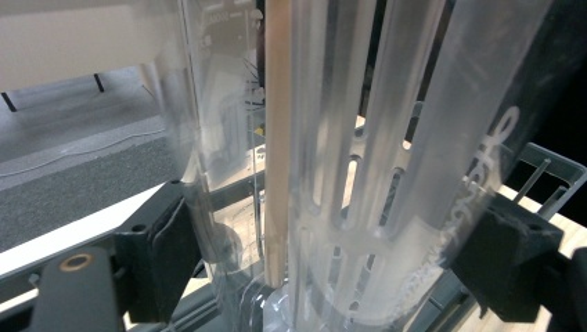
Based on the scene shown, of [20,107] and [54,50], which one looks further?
[20,107]

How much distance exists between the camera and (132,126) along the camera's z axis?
149.0cm

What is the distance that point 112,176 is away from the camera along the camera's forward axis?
1224mm

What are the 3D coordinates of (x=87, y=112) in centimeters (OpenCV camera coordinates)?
(-108.6, -28.3, 157.4)

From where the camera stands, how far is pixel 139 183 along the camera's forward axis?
1.200m

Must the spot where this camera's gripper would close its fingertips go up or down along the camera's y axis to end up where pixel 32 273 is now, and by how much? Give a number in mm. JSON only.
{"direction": "down", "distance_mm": 23}

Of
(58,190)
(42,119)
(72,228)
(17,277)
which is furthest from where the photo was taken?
(42,119)

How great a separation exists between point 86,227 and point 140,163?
3.813ft

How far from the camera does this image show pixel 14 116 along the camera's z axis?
1.516 m

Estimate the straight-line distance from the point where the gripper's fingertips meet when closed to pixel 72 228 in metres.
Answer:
0.226

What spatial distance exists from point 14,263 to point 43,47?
1.219 metres

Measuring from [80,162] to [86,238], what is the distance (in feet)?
4.236

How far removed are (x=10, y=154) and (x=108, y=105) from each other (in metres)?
0.486

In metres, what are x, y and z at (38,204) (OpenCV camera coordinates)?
(-0.941, 0.139, 1.097)

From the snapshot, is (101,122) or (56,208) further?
(101,122)

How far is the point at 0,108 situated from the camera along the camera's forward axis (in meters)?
1.567

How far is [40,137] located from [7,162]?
0.184 metres

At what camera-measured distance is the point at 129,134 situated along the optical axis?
144.3cm

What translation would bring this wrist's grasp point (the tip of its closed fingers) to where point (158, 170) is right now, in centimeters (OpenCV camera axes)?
(-57.7, 1.1, 114.6)

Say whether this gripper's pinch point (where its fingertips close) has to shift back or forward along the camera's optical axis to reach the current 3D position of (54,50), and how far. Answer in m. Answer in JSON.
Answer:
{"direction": "forward", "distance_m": 0.984}

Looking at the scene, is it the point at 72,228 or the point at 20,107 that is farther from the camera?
the point at 20,107

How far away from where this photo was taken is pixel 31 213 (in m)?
1.063

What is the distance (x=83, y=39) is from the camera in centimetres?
113.1

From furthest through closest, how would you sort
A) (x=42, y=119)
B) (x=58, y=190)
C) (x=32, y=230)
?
(x=42, y=119)
(x=58, y=190)
(x=32, y=230)

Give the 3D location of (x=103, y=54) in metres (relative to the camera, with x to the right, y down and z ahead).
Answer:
(-0.762, -0.448, 1.193)

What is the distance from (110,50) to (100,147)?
0.437m

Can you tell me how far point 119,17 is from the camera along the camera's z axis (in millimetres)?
1165
